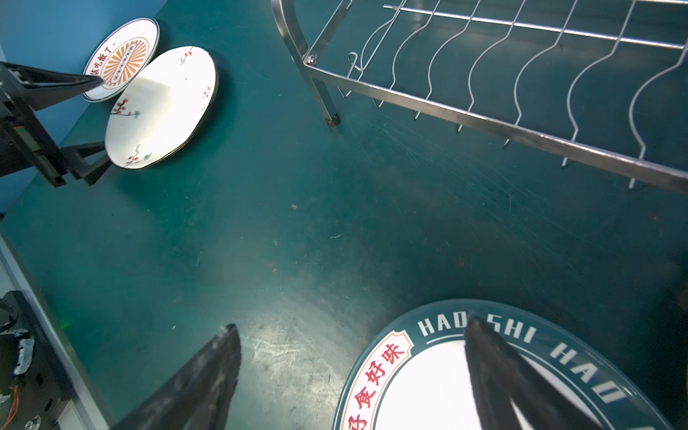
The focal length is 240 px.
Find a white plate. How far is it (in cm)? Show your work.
Location: (158, 109)
Edges: (118, 166), (204, 50)
Span in pixels = sqrt((204 - 118)^2 + (166 - 50)^2) = 144 px
Real span: about 20.3 cm
Depth = focal length * real span / span in pixels = 240 * 20.3 / 144 = 33.8 cm
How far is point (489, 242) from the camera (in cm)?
20.1
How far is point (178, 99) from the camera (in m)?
0.370
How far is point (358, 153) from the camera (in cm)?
26.1
